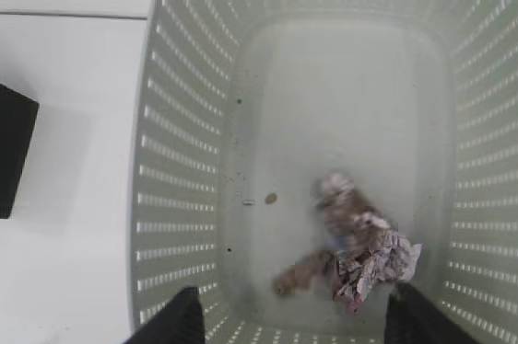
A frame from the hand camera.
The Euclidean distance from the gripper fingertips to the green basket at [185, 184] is 11.3 centimeters.
